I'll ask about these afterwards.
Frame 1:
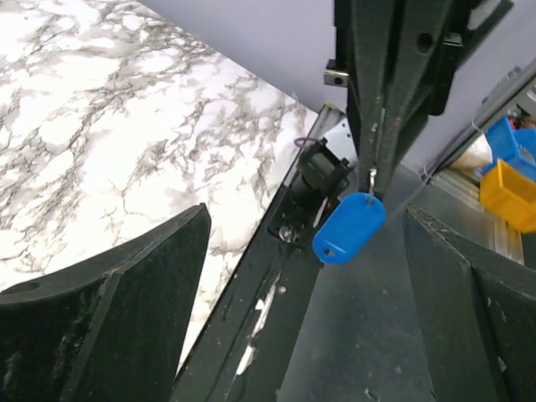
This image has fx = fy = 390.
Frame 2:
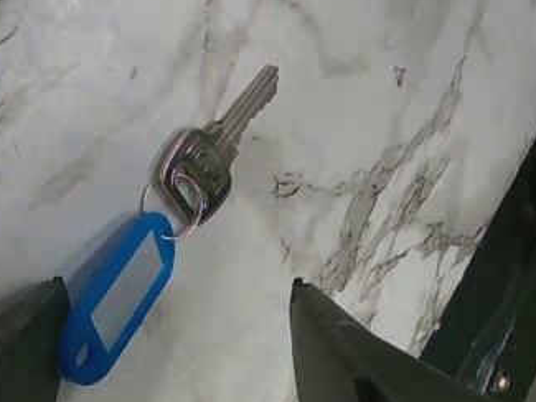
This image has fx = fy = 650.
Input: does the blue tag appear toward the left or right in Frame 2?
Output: Left.
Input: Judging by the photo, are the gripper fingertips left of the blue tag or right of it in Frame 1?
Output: Left.
